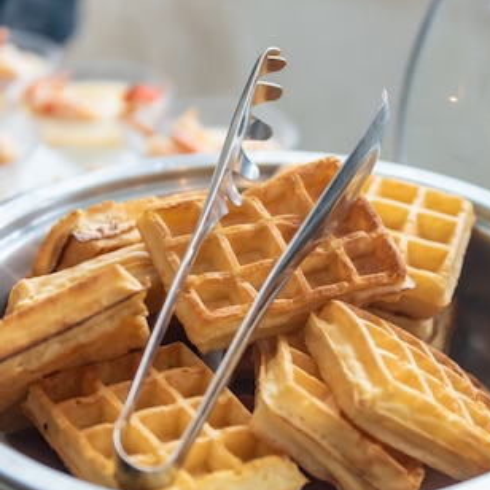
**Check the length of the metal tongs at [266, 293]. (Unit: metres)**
Approximately 0.227 metres.

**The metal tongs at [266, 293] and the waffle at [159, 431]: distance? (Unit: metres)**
It comes to 0.086 metres.

